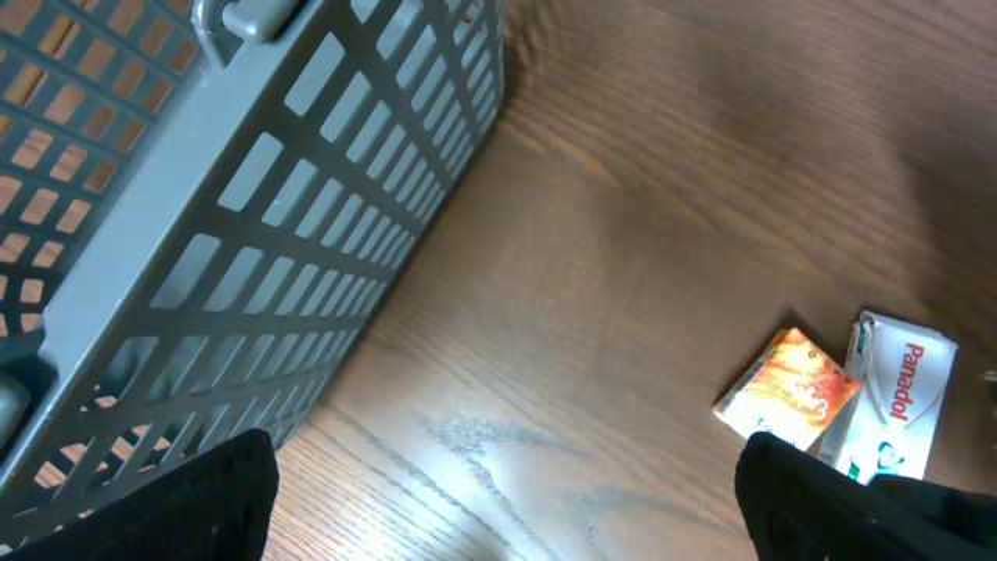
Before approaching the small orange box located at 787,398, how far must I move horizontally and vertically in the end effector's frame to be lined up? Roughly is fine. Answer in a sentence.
The in-plane displacement from the gripper axis to the small orange box located at 787,398 amounts to 18 cm right and 13 cm down.

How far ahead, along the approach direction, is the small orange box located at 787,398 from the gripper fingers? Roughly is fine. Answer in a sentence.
Along the tool axis, the small orange box located at 787,398 sits beyond the tool tip by 18 cm.

